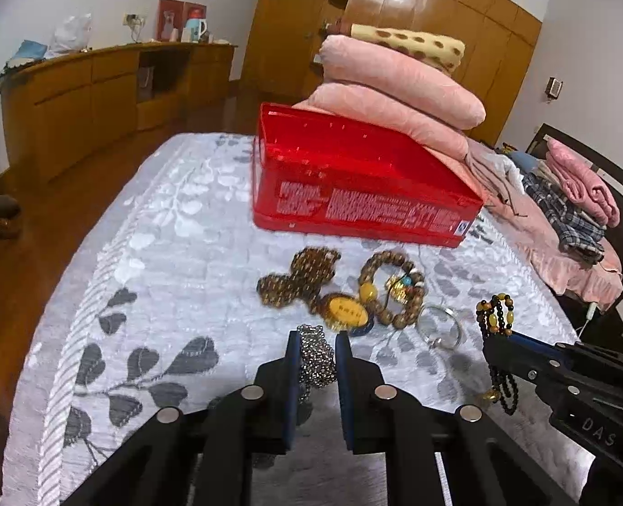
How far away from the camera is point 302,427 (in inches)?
4.86

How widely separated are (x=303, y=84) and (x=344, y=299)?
3.800 m

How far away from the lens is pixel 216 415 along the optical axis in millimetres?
64

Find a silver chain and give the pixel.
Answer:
(316,358)

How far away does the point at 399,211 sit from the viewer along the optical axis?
25.2 cm

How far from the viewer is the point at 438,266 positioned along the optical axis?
0.872 feet

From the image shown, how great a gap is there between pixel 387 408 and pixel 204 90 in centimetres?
260.7

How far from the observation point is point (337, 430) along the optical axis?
0.126m

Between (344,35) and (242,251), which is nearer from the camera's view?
(242,251)

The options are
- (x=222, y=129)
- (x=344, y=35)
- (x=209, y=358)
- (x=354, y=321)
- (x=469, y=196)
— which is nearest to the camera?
(x=209, y=358)

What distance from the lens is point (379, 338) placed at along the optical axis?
18.1 centimetres

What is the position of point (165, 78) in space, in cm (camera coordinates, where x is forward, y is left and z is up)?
(164.7, 114.2, 137.6)

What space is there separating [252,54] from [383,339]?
4.128 m

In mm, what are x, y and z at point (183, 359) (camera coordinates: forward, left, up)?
(136, 72, -59)

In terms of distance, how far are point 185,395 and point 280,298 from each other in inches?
3.36

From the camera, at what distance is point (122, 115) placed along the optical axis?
122.3cm

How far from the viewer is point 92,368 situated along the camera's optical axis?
11.0 centimetres

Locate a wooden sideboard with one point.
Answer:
[91, 90]

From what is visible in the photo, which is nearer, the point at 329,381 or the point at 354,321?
the point at 329,381
